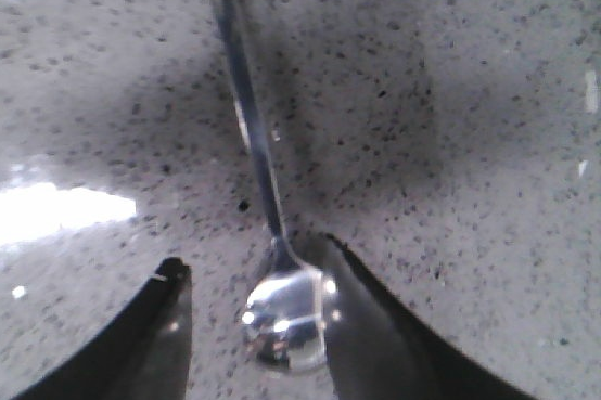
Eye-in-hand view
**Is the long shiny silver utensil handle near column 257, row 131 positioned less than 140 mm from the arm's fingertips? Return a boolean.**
True

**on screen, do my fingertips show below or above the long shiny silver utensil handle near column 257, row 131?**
Below

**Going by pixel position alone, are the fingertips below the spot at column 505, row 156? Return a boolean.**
True

